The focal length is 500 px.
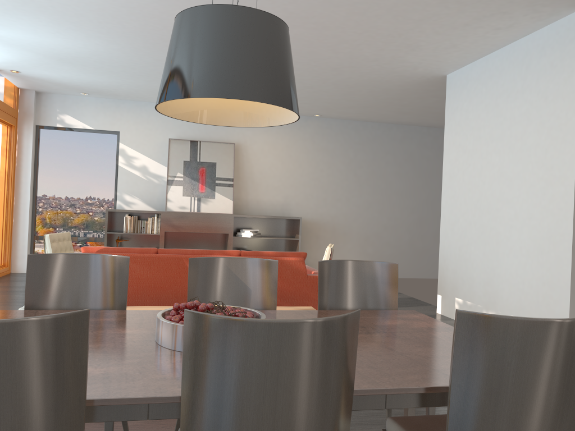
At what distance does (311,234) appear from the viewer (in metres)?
9.81

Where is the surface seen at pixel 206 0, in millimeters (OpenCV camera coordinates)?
(-742, -1939, 4587)

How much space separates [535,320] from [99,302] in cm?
203

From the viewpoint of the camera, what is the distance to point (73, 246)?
8.92 metres

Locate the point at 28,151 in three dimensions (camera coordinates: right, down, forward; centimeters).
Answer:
(-445, -102, 856)

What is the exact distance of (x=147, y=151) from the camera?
359 inches

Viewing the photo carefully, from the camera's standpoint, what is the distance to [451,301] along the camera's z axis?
6234mm

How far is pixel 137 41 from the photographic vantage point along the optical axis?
581 centimetres

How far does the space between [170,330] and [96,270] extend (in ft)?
3.19

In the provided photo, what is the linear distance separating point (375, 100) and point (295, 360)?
24.4 feet

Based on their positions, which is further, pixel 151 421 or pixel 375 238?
pixel 375 238

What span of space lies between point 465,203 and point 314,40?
2643mm

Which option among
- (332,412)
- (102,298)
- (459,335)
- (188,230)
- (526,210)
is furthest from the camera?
(188,230)

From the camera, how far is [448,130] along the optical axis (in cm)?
649

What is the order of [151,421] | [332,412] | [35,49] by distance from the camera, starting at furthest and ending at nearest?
[35,49], [151,421], [332,412]

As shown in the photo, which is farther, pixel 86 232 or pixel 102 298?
pixel 86 232

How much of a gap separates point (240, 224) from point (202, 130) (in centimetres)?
189

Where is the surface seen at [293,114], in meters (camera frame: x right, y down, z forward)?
(0.03, -0.40, 2.06)

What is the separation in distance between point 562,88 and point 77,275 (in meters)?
4.39

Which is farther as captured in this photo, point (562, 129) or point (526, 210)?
point (526, 210)

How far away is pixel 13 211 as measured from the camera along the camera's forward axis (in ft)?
27.7

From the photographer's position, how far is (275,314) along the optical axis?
2495mm

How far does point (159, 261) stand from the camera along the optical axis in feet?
14.7
